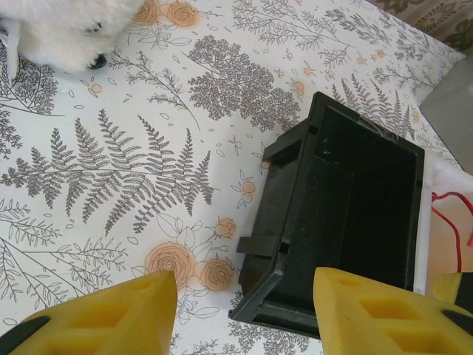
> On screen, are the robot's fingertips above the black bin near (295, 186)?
No.
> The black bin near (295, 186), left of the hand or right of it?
Right for the black bin near (295, 186).
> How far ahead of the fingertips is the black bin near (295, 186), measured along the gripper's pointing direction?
Estimated 4.2 in.
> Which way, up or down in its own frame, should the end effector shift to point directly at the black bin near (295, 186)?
The gripper should go down.
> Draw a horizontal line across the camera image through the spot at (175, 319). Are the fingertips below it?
No.
